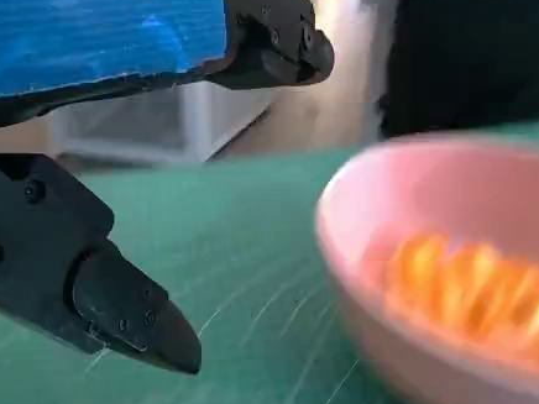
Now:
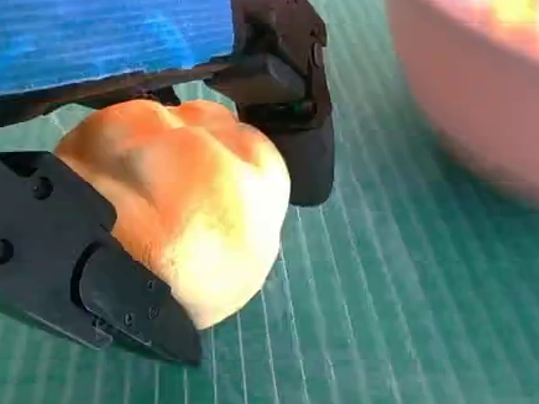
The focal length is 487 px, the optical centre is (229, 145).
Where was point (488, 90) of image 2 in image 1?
[409, 366]
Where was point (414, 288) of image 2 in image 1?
out of view
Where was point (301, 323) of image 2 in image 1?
out of view
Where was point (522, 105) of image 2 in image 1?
[433, 380]
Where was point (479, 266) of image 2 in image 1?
out of view
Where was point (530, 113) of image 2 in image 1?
[440, 386]
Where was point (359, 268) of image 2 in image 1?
out of view
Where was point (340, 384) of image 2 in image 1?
out of view
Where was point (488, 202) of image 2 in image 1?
out of view
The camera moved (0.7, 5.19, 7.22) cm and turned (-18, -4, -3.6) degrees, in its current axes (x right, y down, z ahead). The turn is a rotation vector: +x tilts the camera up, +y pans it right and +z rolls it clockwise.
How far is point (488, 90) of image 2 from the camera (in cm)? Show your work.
Match in image 1: (409, 366)
Lens distortion: small
With the camera's turn undone = (409, 366) rotated by (18, 4, 3.6) degrees = (422, 214)
Shift in y = 214 − 90 = 124 px
Pixels from centre = 214 − 145 = 69 px
Depth = (focal length × move down − pixels from centre × move ahead) / shift = (487 × 5.19 − 69 × 7.22) / 124 = (2527.53 − 498.18) / 124 = 2029.35 / 124 = 16.4 cm
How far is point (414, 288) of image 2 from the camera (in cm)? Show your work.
Match in image 1: out of view, so can't triangulate
Depth ≈ 17.6 cm
